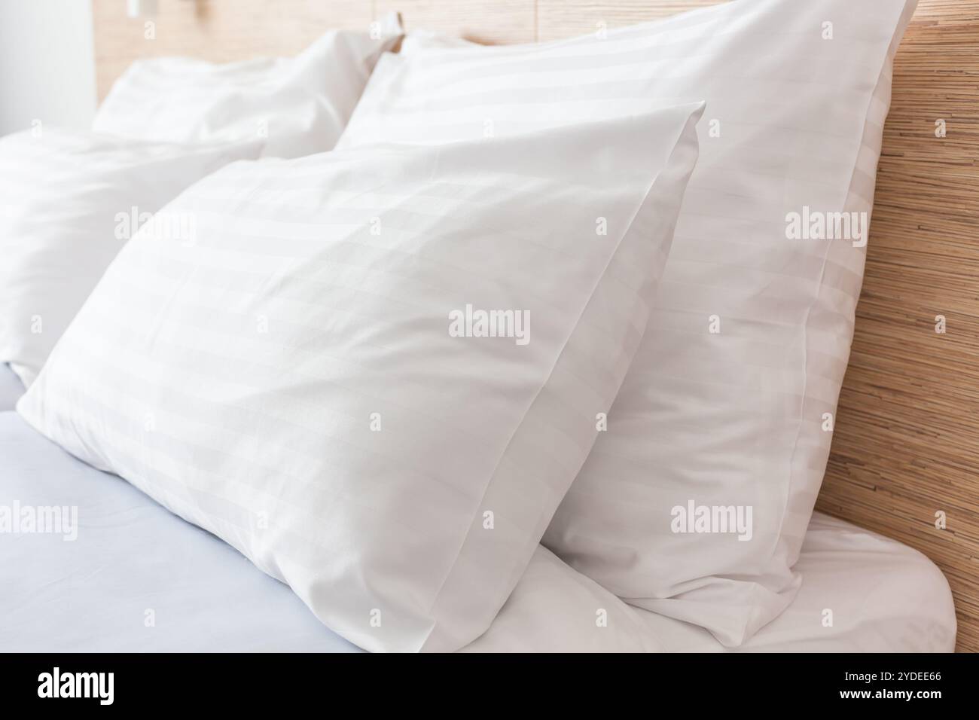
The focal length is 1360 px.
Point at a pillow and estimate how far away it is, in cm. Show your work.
Pixel: (380, 360)
Endpoints: (101, 468), (669, 232)
Apparent span = √((669 - 101)² + (468 - 232)²) = 615 px
True span ≈ 57.0 cm
Depth = focal length · true span / apparent span = 1360 · 57.0 / 615 = 126.0 cm
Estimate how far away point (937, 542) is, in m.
1.455
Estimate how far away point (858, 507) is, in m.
1.535
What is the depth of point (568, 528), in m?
1.376
